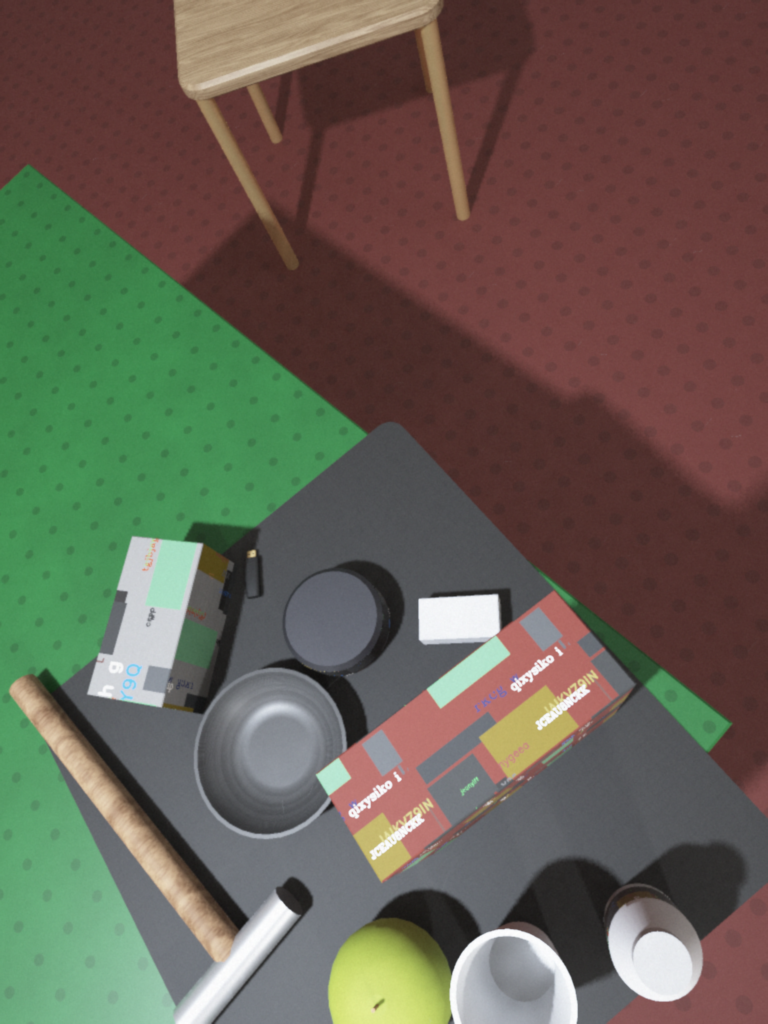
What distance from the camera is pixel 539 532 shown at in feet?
4.124

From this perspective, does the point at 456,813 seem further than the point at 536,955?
No

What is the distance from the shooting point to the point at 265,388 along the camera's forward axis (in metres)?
0.719

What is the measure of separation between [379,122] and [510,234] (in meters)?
0.465

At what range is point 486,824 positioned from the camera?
0.539m

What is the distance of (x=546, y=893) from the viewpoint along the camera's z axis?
0.515 metres

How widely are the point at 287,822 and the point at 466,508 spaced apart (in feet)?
0.949

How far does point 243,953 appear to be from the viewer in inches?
20.58

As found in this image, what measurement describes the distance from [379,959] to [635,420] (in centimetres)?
103.8

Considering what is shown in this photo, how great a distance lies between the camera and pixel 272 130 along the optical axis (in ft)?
5.546

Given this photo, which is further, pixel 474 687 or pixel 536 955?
pixel 536 955

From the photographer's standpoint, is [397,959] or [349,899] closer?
[397,959]

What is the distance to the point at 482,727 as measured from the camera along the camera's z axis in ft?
1.237

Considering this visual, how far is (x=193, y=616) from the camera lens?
1.933 feet

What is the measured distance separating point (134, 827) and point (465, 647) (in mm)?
298

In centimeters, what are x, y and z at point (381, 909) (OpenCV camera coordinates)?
(-0.2, 29.3, 53.6)

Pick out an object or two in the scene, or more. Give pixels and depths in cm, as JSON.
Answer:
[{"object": "box", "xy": [475, 736], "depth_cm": 37.6}, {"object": "can", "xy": [336, 622], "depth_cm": 58.2}]

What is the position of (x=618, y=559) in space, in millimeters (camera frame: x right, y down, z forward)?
(391, 79, 1210)
